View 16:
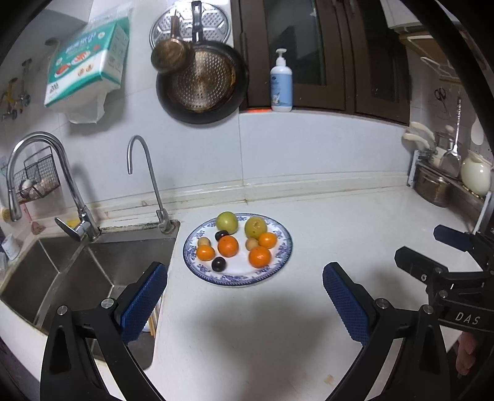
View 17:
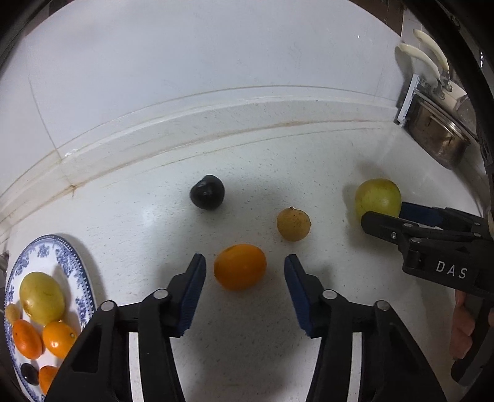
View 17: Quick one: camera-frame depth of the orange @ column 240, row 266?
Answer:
11 centimetres.
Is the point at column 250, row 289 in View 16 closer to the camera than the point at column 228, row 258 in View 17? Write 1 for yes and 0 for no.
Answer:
0
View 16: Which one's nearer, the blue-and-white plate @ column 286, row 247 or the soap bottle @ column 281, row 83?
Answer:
The blue-and-white plate.
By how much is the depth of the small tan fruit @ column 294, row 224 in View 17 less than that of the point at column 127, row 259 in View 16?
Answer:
32 centimetres.
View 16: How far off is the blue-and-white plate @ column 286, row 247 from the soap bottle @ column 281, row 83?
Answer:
41 centimetres.
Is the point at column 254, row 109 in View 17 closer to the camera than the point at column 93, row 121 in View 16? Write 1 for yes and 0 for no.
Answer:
1
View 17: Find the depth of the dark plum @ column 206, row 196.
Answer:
15 centimetres.
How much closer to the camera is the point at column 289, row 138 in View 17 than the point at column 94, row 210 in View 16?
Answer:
26 centimetres.
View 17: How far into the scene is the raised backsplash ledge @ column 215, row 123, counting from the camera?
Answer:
22 centimetres.
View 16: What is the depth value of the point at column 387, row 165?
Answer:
56 centimetres.
